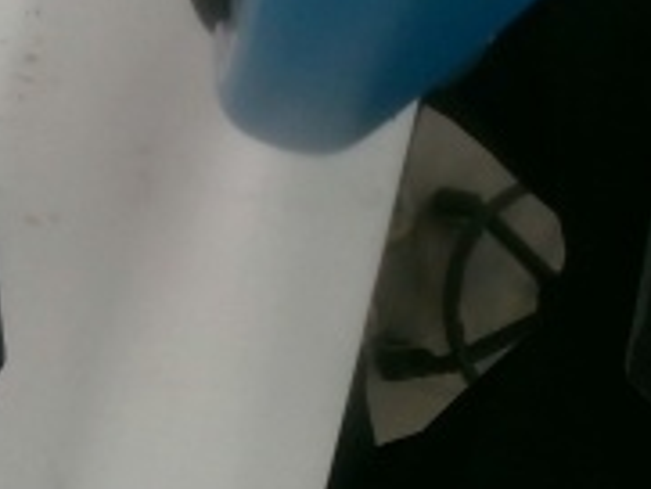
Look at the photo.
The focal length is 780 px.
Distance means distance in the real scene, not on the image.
the spot at <469, 296> / the spot at <548, 375> distance: 51 cm
camera range to the spot at <469, 296>: 101 cm
the spot at <598, 318> distance to camera: 49 cm
